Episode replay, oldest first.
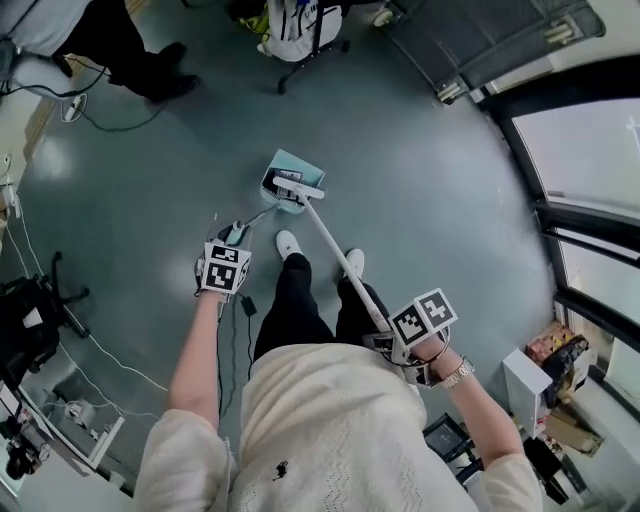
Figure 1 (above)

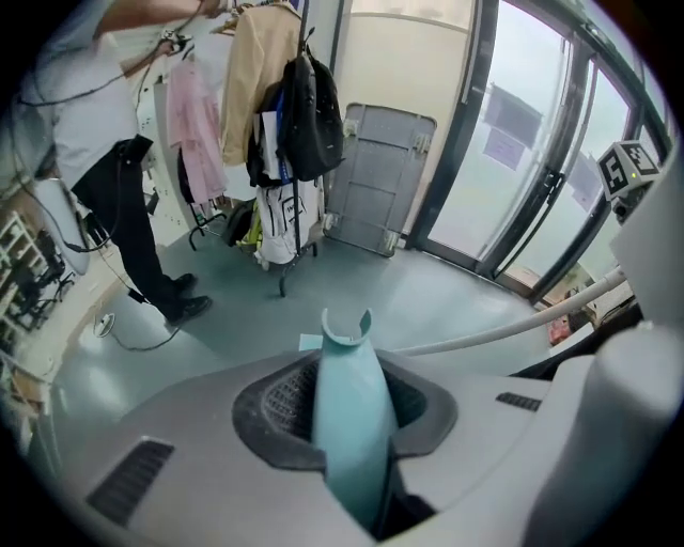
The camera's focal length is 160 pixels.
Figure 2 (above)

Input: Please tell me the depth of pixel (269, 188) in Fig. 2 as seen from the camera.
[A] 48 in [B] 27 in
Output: B
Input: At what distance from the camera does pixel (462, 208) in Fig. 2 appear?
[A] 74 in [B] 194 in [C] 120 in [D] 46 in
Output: D
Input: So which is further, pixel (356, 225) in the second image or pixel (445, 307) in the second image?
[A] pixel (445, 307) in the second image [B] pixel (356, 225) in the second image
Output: B
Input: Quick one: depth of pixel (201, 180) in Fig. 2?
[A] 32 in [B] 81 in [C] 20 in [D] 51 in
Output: A
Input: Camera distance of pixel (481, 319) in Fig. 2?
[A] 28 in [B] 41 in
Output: B
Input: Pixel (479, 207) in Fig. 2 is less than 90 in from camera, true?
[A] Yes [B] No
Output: A
